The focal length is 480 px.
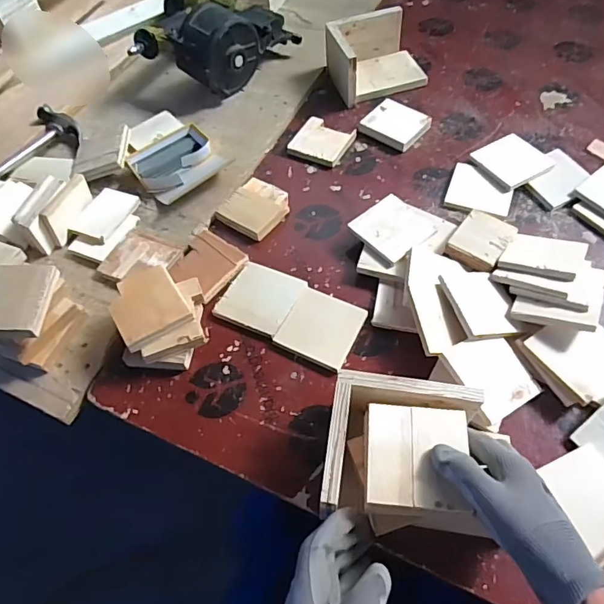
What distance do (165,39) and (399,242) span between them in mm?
521

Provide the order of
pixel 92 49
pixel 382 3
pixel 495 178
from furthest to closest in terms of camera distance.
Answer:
pixel 382 3 → pixel 92 49 → pixel 495 178

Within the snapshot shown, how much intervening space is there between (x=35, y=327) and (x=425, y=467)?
0.439 m

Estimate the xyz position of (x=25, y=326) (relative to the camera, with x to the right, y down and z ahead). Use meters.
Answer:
(-0.303, 0.027, 0.530)

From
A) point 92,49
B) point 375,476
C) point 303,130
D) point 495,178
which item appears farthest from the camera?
point 92,49

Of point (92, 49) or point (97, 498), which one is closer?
point (92, 49)

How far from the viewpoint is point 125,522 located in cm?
119.6

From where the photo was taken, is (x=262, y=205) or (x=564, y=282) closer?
(x=564, y=282)

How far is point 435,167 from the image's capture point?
746 mm

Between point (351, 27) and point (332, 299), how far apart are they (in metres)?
0.520

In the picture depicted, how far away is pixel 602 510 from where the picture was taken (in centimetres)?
47.5

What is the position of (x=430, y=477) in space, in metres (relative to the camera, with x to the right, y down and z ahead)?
(0.113, 0.154, 0.420)

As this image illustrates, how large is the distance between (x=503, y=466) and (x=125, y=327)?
415 millimetres

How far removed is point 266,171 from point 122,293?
0.320m

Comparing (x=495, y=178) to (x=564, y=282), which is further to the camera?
(x=495, y=178)

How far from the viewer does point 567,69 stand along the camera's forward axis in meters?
0.845

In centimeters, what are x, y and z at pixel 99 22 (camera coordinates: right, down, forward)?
(-39.4, -54.4, 94.0)

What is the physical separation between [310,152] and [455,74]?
1.066 feet

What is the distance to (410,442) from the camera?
0.440 metres

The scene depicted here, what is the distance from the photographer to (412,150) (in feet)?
2.526

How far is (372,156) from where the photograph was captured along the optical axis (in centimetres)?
76.9

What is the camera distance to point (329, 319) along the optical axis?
60.8 cm

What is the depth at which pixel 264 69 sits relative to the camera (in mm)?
892
